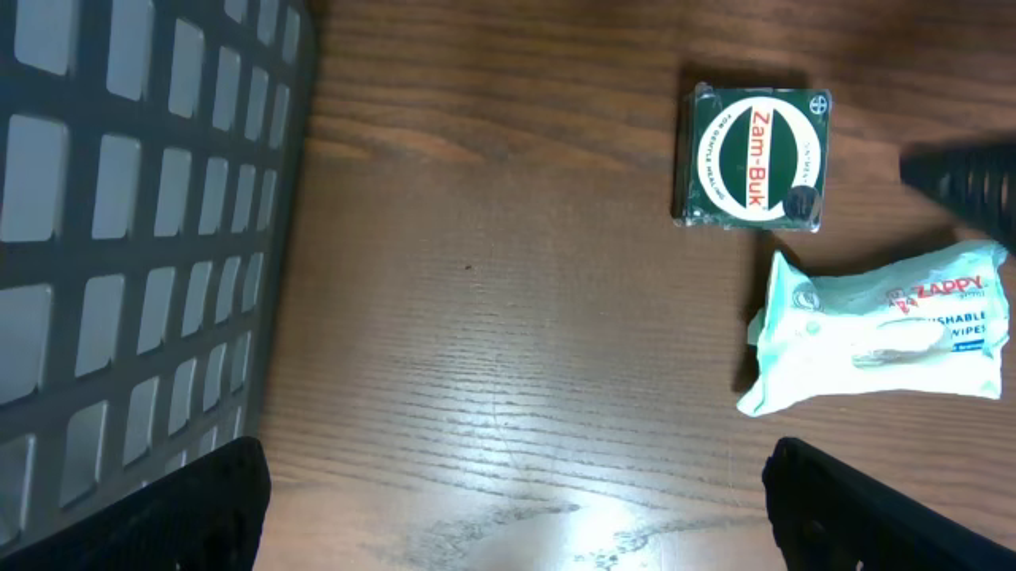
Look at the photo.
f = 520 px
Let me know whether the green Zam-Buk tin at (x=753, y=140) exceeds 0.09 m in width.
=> No.
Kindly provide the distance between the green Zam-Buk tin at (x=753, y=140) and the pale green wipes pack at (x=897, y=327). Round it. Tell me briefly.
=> They're about 0.10 m apart.
